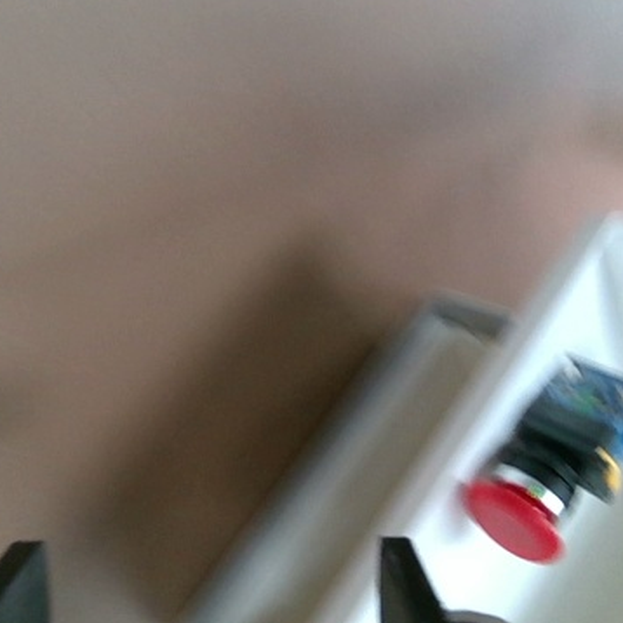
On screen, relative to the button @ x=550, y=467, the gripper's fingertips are lower.
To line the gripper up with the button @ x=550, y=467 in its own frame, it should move 16 centimeters to the right and 3 centimeters down.
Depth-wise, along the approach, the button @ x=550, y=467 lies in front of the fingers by 18 centimeters.
